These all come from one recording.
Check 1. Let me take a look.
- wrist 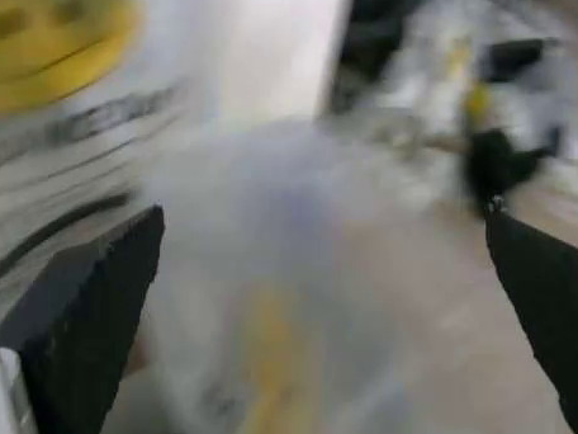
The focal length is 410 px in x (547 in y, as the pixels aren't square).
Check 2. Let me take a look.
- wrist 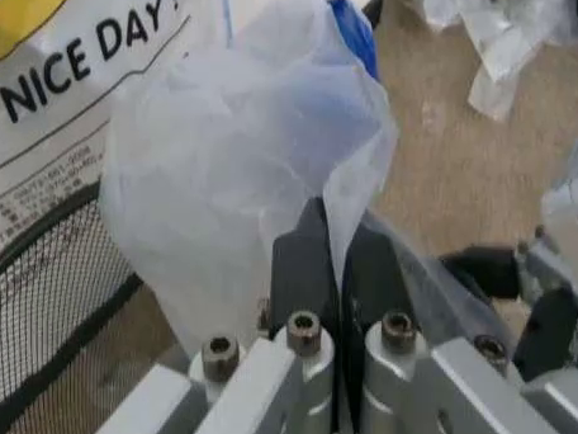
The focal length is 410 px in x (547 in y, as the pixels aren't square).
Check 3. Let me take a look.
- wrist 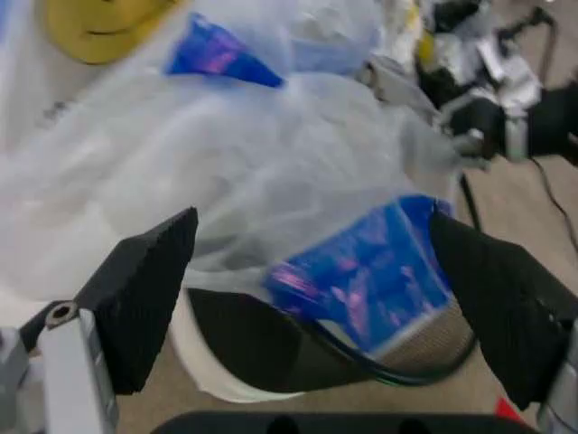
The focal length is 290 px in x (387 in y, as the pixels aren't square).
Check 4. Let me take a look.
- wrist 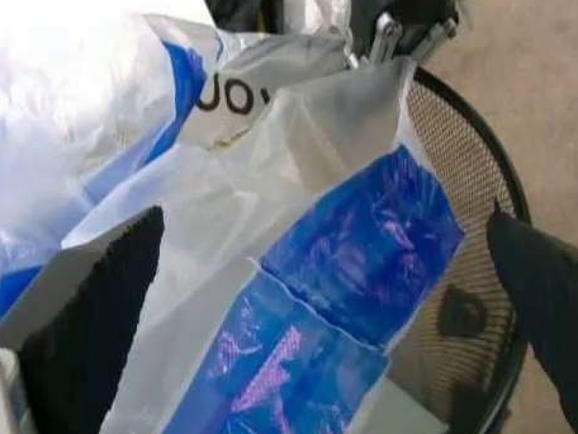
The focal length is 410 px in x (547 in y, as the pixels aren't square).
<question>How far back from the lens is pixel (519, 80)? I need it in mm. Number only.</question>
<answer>725</answer>
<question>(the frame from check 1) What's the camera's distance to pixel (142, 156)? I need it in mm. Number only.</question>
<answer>426</answer>
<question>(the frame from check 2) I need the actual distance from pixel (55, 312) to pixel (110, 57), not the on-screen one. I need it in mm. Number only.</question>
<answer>210</answer>
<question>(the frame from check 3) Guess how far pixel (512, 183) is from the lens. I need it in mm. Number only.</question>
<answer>881</answer>
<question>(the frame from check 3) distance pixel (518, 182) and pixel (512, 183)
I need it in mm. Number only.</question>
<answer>26</answer>
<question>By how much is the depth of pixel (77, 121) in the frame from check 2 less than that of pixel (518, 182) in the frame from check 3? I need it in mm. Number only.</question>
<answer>581</answer>
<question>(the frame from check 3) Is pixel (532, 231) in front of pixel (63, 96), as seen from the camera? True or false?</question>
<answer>false</answer>
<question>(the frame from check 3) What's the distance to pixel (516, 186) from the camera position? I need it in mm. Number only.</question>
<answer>875</answer>
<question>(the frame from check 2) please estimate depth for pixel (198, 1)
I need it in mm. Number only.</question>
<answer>338</answer>
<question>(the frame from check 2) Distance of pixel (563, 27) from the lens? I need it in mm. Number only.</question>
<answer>696</answer>
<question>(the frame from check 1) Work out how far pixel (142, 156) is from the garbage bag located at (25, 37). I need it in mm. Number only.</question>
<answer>141</answer>
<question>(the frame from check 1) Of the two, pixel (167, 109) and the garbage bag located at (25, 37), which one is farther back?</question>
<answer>pixel (167, 109)</answer>
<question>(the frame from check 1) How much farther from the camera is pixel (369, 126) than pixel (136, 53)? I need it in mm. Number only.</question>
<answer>526</answer>
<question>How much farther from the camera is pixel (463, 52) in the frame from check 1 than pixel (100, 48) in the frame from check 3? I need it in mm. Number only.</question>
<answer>552</answer>
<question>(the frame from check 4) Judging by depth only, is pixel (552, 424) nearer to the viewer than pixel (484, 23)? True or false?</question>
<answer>true</answer>
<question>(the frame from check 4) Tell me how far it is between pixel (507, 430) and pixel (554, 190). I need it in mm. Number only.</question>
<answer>281</answer>
